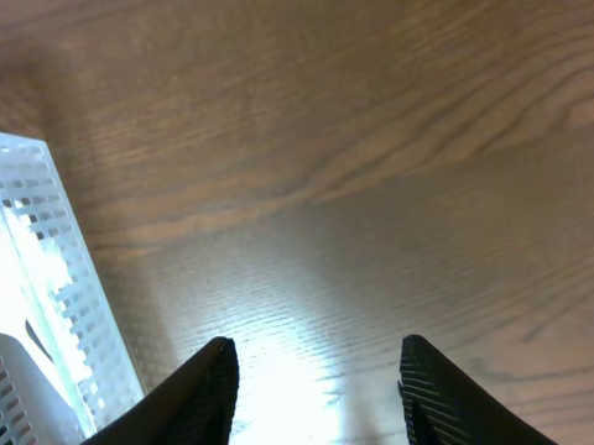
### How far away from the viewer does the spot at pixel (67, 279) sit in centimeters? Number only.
31.8

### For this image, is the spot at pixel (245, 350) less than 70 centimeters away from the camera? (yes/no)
yes

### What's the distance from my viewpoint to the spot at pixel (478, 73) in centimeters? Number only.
32.3

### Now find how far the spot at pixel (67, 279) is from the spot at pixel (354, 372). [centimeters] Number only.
25.5

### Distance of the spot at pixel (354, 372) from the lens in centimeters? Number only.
36.8

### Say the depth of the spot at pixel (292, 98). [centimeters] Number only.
33.2

